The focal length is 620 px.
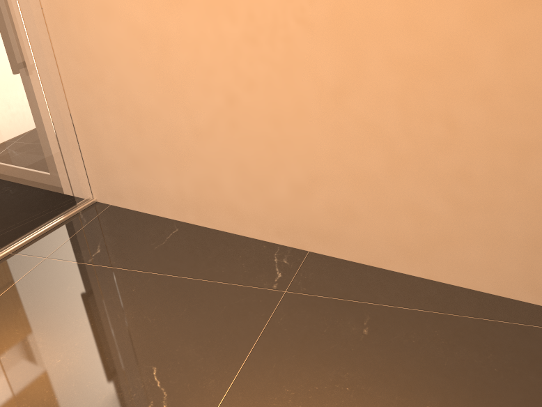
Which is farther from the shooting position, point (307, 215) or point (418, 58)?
point (307, 215)

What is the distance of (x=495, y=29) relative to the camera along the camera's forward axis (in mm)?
2093

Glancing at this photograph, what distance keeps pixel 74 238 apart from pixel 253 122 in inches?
49.7

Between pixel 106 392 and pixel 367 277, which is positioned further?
pixel 367 277

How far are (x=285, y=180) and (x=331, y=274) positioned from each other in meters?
0.49

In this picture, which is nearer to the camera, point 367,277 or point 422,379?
point 422,379

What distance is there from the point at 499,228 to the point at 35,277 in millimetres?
2189

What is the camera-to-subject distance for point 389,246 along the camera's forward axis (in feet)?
9.03

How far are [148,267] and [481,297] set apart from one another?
1570 millimetres

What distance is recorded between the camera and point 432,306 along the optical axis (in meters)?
2.55

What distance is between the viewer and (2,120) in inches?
125

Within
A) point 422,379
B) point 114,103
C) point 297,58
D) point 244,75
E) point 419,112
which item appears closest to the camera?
point 422,379

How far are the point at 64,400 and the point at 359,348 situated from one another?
112 cm

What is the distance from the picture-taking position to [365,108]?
2.50m

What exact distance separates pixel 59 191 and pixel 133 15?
3.79 feet

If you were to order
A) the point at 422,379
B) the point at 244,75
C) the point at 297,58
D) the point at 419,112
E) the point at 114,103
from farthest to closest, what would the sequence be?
the point at 114,103, the point at 244,75, the point at 297,58, the point at 419,112, the point at 422,379

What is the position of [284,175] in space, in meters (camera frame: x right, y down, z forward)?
(0.06, -0.13, 2.89)

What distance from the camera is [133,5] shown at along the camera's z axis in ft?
9.57

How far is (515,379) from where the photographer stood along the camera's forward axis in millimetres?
2149

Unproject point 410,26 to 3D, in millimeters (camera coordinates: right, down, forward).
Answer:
(513, -649, 2249)

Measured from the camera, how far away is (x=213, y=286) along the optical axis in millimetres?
2853

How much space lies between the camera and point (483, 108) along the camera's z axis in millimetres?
2241

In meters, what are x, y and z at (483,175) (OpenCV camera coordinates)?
(0.82, -0.11, 2.36)
